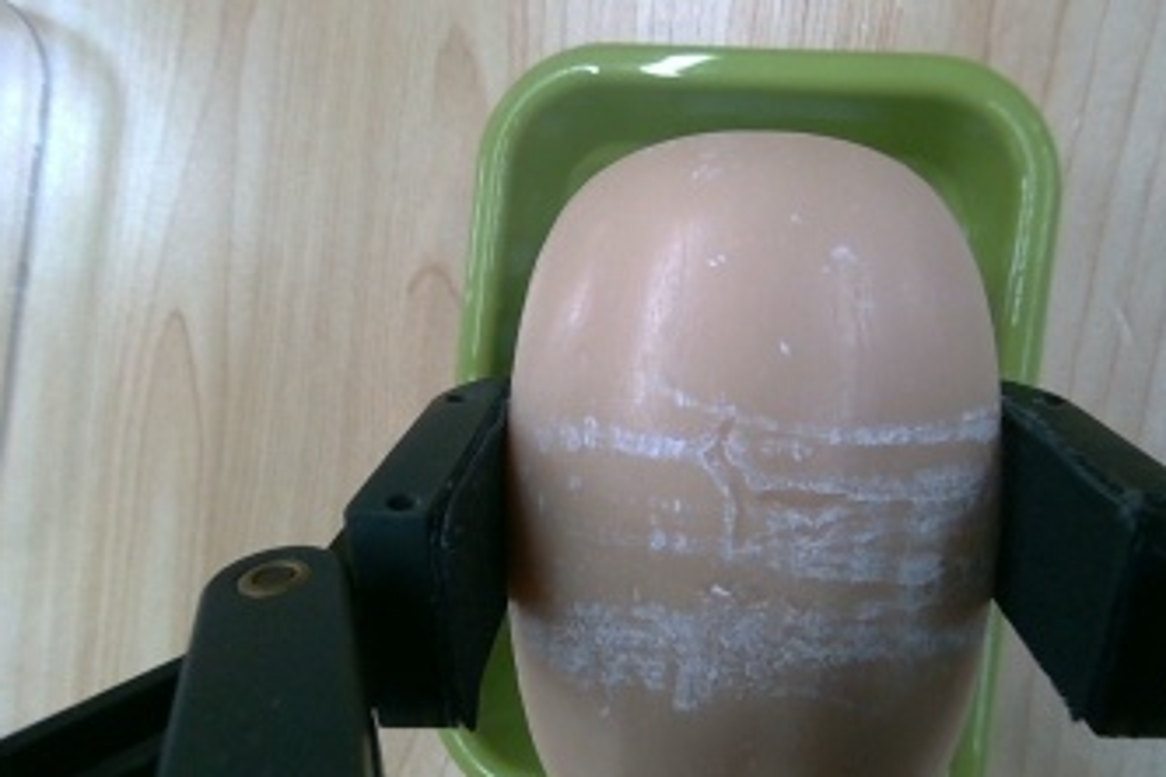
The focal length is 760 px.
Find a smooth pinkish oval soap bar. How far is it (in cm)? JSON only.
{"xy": [754, 386], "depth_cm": 7.0}
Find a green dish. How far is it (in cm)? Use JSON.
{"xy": [607, 99], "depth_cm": 12.2}
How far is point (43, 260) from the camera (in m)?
0.180
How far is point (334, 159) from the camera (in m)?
0.166
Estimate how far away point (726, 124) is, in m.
0.125
